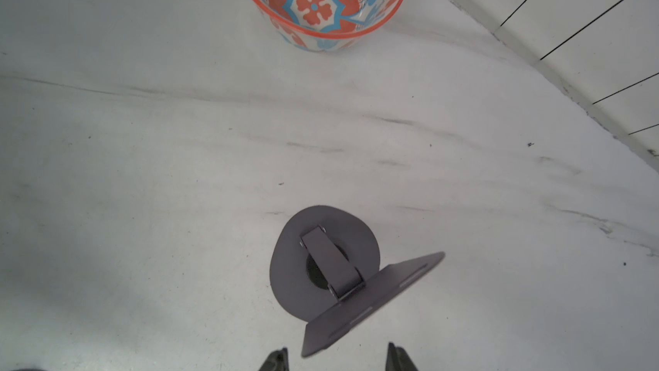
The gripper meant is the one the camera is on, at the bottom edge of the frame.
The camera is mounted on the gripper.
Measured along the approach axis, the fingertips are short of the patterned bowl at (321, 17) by 19.1 cm.
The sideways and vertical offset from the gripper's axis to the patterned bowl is 1.3 cm to the left and 12.8 cm up.
